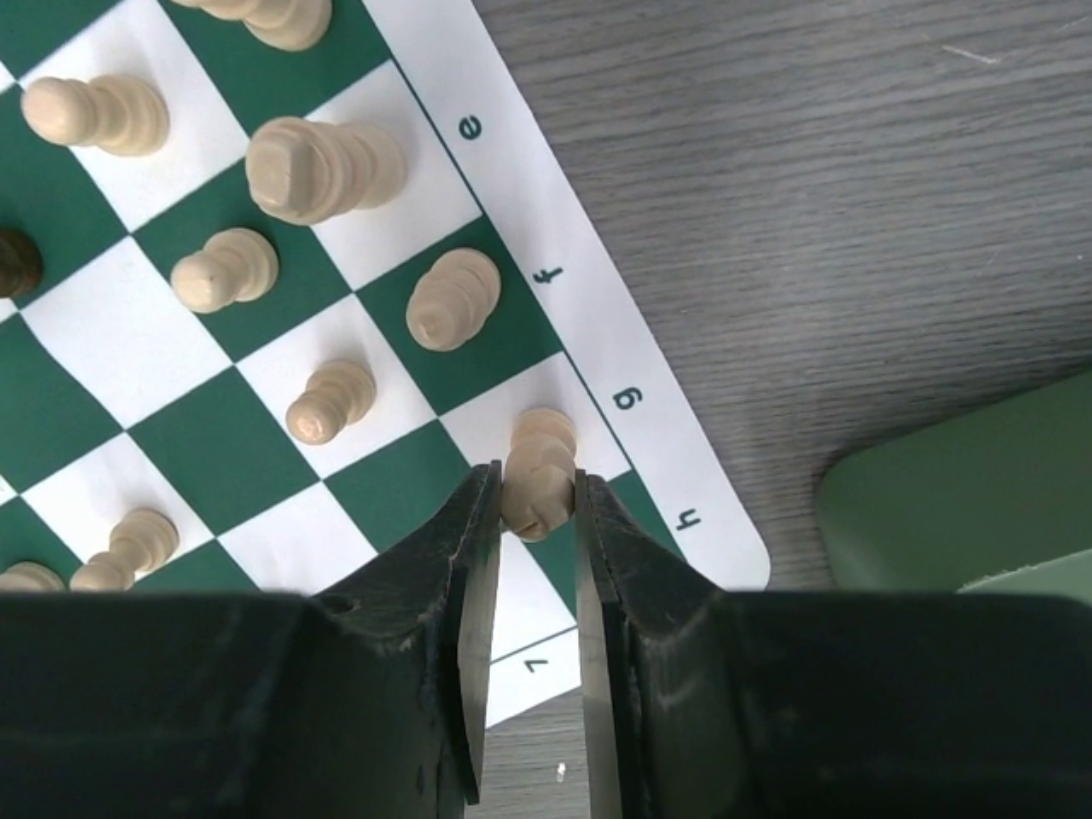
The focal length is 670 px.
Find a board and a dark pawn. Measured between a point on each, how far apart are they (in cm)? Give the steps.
Board: pixel (142, 401), depth ≈ 17.0 cm
Dark pawn: pixel (21, 260), depth ≈ 15.1 cm
Offset in the image plane ≈ 3.6 cm
Depth offset = 17.0 − 15.1 = 1.9 cm
Straight-line distance = √(offset in the image plane² + depth offset²) = √(3.6² + 1.9²) = 4.1 cm
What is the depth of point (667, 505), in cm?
17.9
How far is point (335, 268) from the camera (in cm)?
15.7
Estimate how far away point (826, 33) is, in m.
0.140
